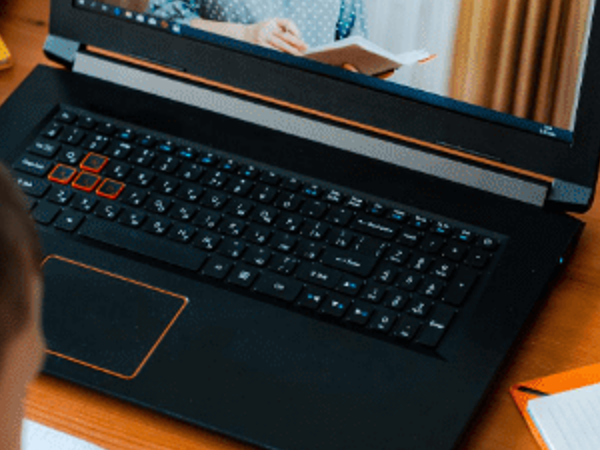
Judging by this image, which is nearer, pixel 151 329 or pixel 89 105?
pixel 151 329

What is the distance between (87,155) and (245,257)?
0.16 metres

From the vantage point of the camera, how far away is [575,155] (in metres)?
0.95

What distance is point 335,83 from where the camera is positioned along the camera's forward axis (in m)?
1.00

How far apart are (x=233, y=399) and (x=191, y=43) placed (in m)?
0.32

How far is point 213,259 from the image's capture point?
93cm

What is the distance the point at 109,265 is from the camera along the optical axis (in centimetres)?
93

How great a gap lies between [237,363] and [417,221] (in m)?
0.18

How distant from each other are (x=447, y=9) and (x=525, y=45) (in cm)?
6

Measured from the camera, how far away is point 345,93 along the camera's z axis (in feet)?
3.29

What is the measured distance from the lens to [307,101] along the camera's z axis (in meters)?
1.02

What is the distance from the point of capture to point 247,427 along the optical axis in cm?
83

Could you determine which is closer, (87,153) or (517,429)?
(517,429)

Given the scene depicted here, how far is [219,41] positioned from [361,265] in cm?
22

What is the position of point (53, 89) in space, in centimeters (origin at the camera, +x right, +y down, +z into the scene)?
(-20, -11, 107)

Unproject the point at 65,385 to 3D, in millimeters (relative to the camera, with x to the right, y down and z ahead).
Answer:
(-152, 103, 874)

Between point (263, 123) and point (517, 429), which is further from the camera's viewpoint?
point (263, 123)

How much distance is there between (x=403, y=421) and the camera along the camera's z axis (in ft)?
2.74

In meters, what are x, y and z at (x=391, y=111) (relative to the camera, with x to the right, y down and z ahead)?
(0.07, -0.08, 0.99)

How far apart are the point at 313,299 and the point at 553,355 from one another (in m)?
0.16

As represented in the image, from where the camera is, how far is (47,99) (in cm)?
106
